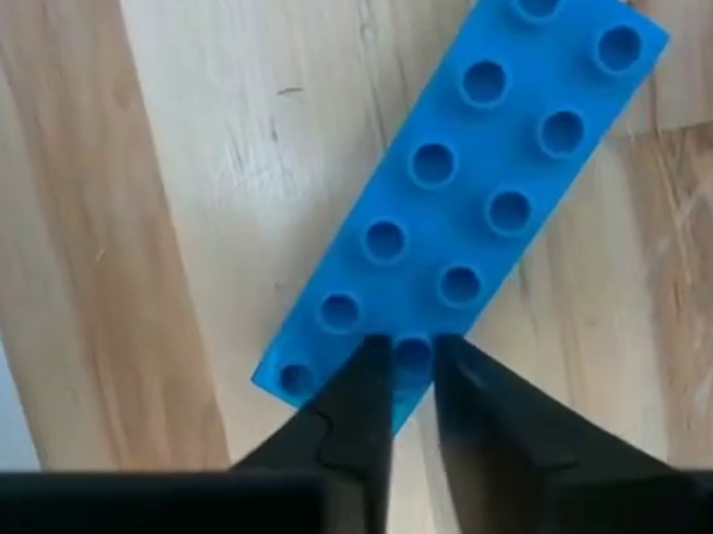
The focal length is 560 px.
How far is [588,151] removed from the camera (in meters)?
0.096

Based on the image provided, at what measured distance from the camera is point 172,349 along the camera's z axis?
0.121m

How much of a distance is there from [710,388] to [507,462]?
78 millimetres

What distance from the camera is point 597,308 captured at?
0.375ft

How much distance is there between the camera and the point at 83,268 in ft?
0.386

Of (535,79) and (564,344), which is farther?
(564,344)

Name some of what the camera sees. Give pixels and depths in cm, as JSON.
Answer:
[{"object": "flat blue studded plastic plate", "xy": [464, 225], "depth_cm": 9.9}]

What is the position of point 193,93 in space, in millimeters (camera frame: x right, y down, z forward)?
(-32, -34, 108)

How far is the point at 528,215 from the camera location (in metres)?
0.097

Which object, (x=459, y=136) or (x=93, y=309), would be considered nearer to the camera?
(x=459, y=136)

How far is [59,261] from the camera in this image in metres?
0.117

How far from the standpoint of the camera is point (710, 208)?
4.27 inches

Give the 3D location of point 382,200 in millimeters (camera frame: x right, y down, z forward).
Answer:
(5, -12, 99)

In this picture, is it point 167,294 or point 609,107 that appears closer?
point 609,107

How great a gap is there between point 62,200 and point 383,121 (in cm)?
6.7

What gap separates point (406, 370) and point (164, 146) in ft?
0.212

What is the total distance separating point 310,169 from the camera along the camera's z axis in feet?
0.363

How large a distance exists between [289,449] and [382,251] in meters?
0.045
